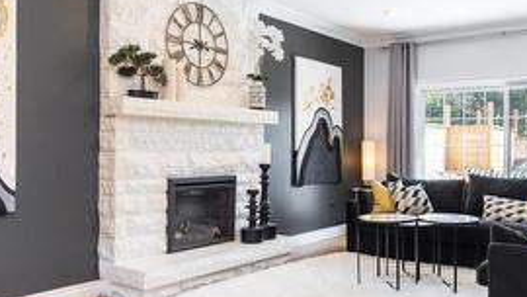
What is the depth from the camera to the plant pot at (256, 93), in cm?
517.2
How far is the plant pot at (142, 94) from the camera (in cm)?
402.7
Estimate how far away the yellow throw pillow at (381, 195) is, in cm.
526.6
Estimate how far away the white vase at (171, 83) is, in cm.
437.1
